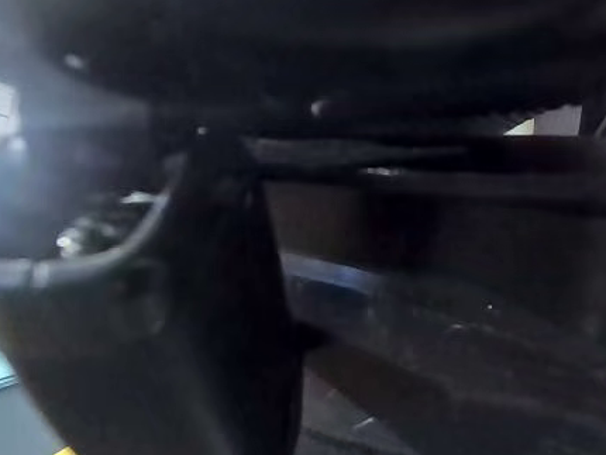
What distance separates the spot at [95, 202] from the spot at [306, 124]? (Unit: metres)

It comes to 0.032 metres.

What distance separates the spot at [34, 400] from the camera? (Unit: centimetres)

Somewhere near 6.4 centimetres.

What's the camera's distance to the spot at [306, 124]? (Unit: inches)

2.5 inches, roughly.

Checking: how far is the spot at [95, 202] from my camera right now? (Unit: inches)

About 2.5 inches.

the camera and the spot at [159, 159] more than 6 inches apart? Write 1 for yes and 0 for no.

0

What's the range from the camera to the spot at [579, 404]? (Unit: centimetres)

The depth is 7.1 centimetres.

